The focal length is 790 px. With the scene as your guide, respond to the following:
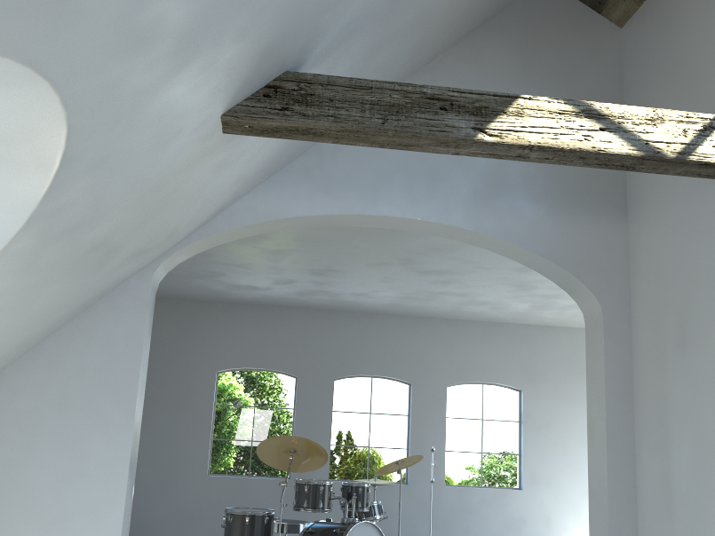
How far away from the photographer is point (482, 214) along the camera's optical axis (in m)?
4.62

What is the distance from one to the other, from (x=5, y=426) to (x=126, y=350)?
0.70 metres

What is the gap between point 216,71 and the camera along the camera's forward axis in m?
2.84

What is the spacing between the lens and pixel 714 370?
370cm

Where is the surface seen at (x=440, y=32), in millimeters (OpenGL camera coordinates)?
(463, 1321, -4400)

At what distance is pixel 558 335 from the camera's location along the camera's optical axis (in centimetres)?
992

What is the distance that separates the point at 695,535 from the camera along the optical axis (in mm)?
3762

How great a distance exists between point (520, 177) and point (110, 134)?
2707 mm

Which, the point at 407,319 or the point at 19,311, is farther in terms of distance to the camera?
the point at 407,319

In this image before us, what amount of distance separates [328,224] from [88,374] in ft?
5.21

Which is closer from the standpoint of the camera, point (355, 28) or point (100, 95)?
point (100, 95)

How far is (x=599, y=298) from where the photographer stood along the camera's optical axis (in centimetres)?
459

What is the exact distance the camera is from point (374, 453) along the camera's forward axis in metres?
9.41

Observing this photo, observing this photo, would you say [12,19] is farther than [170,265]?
No

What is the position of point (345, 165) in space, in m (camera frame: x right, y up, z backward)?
(-0.07, 0.60, -4.58)

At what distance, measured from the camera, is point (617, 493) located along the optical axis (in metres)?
4.35

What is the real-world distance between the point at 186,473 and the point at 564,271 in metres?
5.88

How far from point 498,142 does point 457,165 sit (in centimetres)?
131

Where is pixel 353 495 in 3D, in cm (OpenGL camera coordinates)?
(-3, -208, -723)

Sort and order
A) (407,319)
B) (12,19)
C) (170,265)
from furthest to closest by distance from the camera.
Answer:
(407,319) → (170,265) → (12,19)

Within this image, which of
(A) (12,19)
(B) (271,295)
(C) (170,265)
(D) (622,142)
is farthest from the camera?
(B) (271,295)

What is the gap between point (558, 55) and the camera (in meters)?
4.91

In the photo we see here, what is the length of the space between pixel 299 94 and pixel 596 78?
242cm
